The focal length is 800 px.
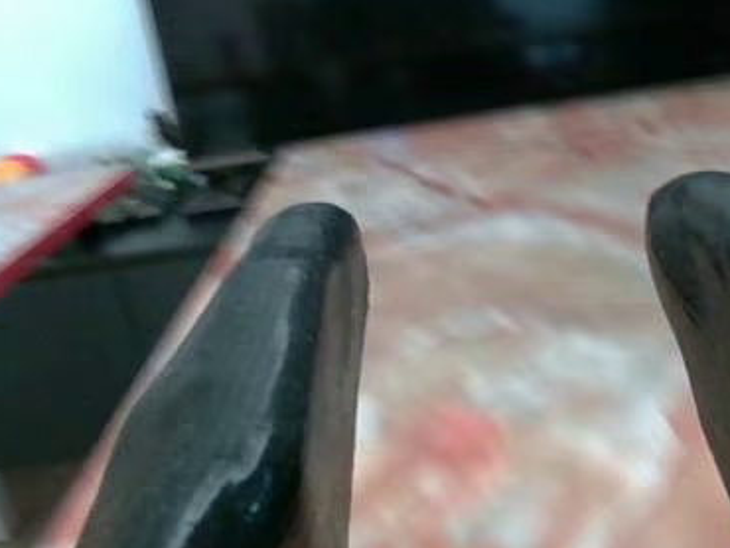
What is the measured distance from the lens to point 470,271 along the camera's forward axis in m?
0.491

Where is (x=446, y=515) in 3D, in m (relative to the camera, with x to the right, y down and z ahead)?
(0.028, 0.083, 0.273)

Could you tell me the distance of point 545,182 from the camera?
660 millimetres

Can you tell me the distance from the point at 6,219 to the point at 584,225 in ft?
1.824

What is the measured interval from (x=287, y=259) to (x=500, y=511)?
21.6cm

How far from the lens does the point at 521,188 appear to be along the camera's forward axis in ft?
2.158

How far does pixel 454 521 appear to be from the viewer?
26.9cm

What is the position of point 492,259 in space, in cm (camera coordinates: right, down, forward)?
(8.2, -0.9, 50.4)

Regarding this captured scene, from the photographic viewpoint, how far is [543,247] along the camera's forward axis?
1.674 feet

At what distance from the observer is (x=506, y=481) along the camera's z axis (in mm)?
285

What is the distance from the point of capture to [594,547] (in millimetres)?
246

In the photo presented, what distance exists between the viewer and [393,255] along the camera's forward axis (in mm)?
541

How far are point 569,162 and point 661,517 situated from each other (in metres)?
0.505

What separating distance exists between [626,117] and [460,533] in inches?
26.78

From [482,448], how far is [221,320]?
0.827 ft

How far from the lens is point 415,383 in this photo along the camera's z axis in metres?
0.365

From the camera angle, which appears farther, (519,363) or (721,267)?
(519,363)

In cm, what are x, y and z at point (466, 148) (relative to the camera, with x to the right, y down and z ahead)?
(10.6, -13.0, 81.7)

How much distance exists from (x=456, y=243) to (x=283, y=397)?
19.19 inches
